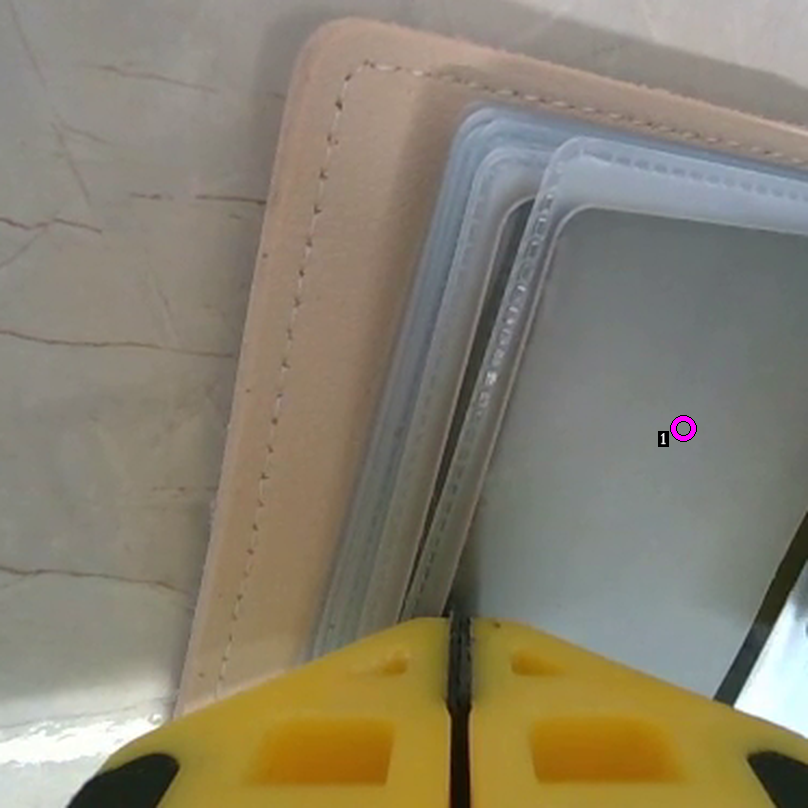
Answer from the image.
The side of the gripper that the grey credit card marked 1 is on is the right.
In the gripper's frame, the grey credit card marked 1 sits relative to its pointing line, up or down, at 0.6 inches up.
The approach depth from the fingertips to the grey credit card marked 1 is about 0.9 inches.
